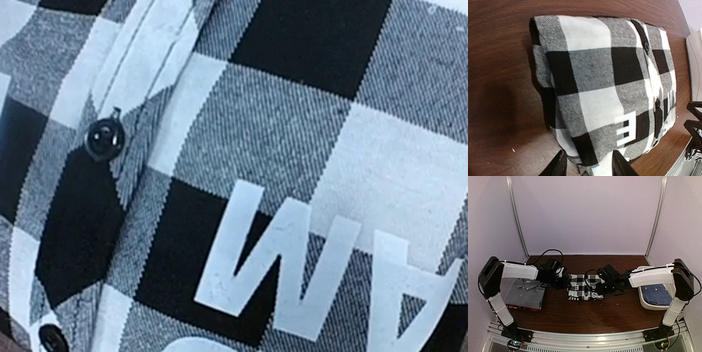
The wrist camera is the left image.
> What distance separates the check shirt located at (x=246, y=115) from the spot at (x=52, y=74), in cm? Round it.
7 cm.
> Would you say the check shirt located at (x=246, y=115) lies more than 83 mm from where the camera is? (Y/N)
Y.
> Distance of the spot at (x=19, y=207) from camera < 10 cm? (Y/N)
N.
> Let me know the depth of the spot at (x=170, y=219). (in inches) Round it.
5 in.
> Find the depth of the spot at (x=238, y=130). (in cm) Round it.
13 cm.
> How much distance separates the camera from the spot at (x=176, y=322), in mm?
129 mm.
